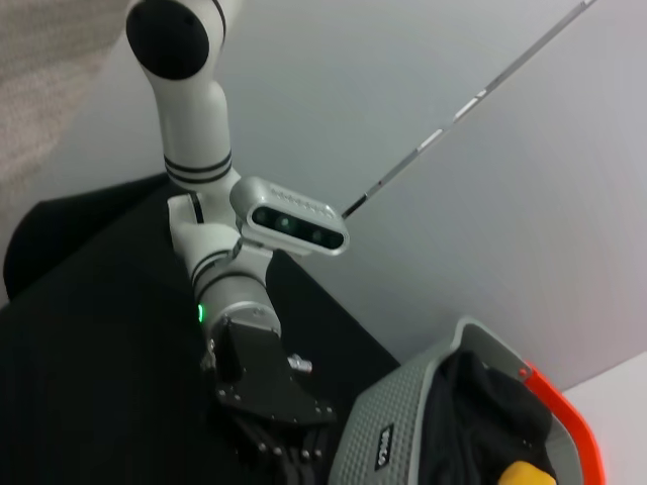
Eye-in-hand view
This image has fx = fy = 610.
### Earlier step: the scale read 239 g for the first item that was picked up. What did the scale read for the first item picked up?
The scale read 239 g for the first item.

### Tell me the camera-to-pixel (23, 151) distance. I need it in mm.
Around 1772mm.

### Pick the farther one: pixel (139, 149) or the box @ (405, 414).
Pixel (139, 149).

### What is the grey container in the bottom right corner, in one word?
Basket

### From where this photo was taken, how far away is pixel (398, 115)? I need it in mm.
Around 736mm.

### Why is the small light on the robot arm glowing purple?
The small light on the arm is glowing green, not purple.

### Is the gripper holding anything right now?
No, the gripper doesn't appear to be holding anything.

